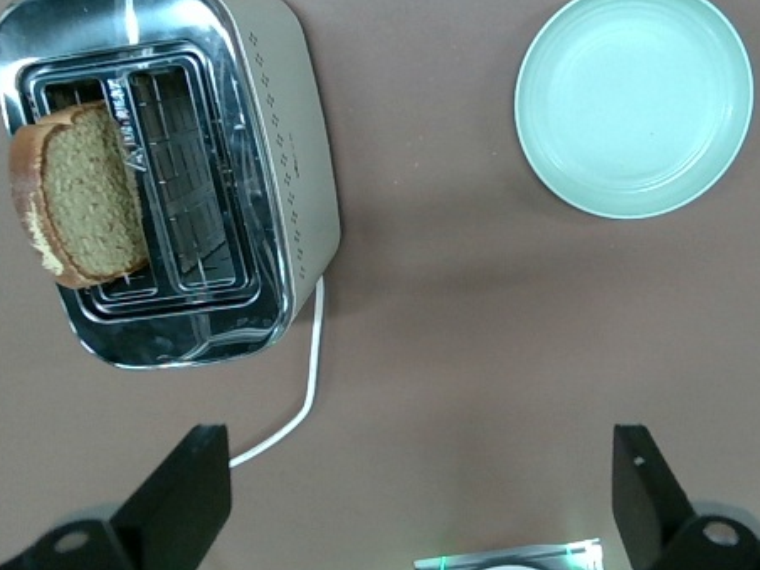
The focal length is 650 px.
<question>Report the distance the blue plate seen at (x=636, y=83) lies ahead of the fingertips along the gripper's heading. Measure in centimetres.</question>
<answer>40.4 cm.</answer>
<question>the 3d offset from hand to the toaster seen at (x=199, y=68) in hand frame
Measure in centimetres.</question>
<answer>Left: 14.7 cm / up: 11.6 cm / forward: 23.0 cm.</answer>
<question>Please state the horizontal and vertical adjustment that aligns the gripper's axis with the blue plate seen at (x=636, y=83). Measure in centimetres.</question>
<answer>Right: 15.6 cm / up: 12.0 cm.</answer>
